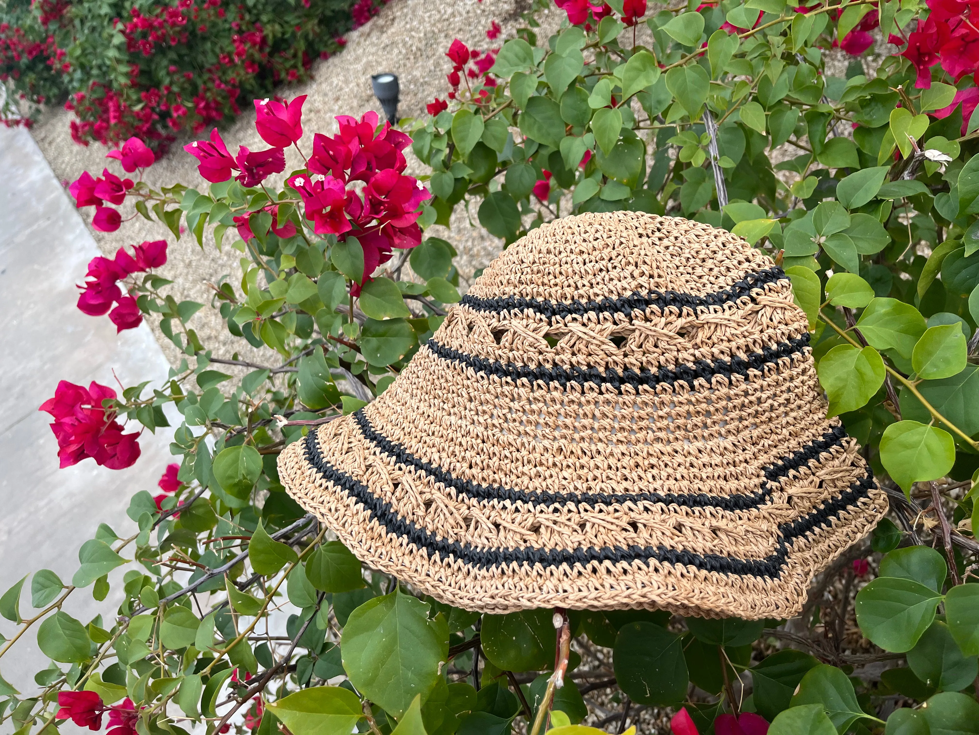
Measured point to point, the spot at [536, 319] and the hat crown near [619, 259] are 2 in apart.
Looking through the camera, the straw bucket hat near [602, 437] is about 16 in away.
The green leaf near [393, 650] lies at roughly 17 in from the camera.
The distance from the camera to the hat crown is 16 in.
Relative to the camera, the hat brim sits at a depth of 15 in.
